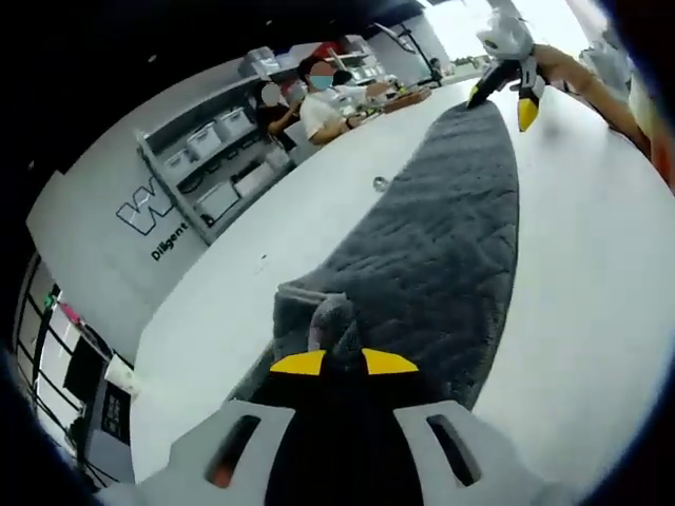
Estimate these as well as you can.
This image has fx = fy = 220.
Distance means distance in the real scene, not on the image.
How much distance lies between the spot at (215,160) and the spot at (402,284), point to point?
279.9 centimetres.
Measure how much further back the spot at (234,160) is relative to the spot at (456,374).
228.8 centimetres.
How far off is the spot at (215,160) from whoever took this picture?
220.0 centimetres.
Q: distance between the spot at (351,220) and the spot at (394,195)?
6.3 centimetres.
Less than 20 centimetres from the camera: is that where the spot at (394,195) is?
No.
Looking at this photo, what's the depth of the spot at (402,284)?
15.4 centimetres.
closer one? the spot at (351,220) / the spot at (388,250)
The spot at (388,250).
